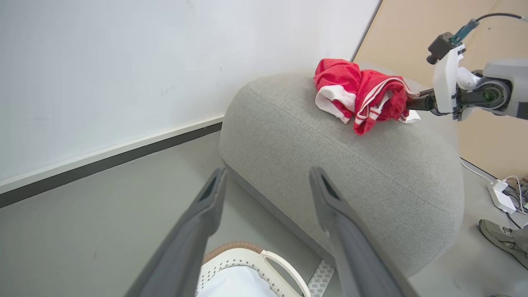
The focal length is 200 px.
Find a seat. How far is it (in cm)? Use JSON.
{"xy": [351, 164], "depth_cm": 37.6}
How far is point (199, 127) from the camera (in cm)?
75.7
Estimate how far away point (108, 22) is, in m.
0.389
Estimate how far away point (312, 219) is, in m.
0.447
